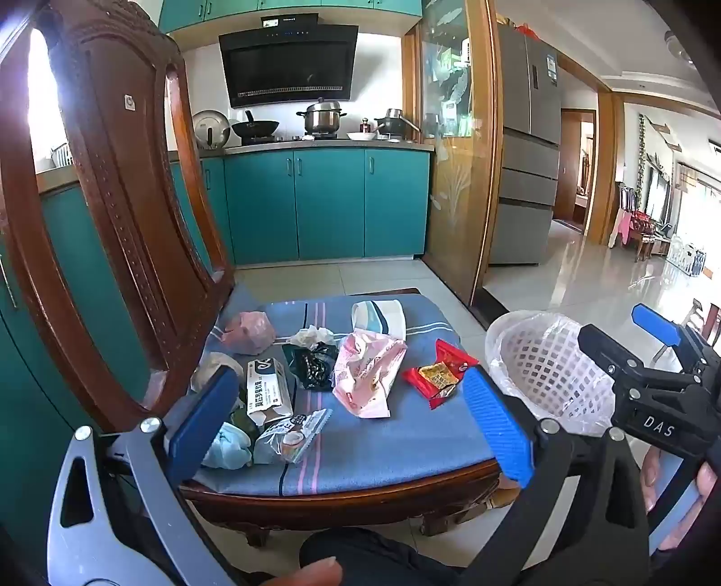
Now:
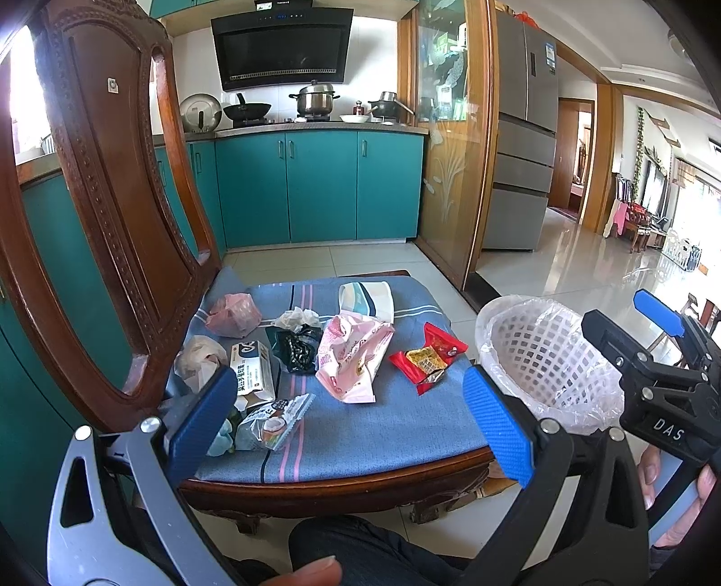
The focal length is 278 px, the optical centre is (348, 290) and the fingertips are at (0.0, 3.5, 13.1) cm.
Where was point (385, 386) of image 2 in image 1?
[398, 401]
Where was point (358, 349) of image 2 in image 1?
[373, 366]
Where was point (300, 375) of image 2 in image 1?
[316, 391]
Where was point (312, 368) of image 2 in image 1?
[328, 384]
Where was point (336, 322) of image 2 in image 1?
[351, 340]
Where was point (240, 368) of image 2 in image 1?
[257, 385]
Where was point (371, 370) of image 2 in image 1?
[385, 386]
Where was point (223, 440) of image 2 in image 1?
[242, 454]
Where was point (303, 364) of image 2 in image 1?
[319, 381]
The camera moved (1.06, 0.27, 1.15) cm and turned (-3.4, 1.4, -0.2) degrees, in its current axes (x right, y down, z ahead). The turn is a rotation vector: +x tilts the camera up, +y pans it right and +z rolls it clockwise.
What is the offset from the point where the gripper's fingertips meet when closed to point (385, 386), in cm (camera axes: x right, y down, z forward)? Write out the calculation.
In image 1: (398, 401)
Lens distortion: small
With the camera's turn undone = (398, 401) rotated by (3.4, -1.4, 0.2) degrees = (390, 382)
Parallax in x = 390 - 385 = 5 px, too small to triangulate
Depth ~ 33.8 cm
Right of the camera ~ 4.7 cm
Down from the camera ~ 12.3 cm
Offset = (right, down, depth) - fingertips = (4.7, 12.3, 33.8) - (0.0, 3.5, 13.1) = (4.7, 8.8, 20.7) cm
Is that point where the fingertips would close? no
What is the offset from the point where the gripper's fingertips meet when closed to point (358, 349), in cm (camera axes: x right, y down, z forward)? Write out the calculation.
In image 1: (373, 366)
Lens distortion: small
With the camera's turn undone = (373, 366) rotated by (3.4, -1.4, 0.2) degrees = (366, 348)
Parallax in x = 366 - 358 = 8 px, too small to triangulate
Depth ~ 34.6 cm
Right of the camera ~ 1.3 cm
Down from the camera ~ 7.5 cm
Offset = (right, down, depth) - fingertips = (1.3, 7.5, 34.6) - (0.0, 3.5, 13.1) = (1.3, 4.0, 21.5) cm
Is that point where the fingertips would close? no
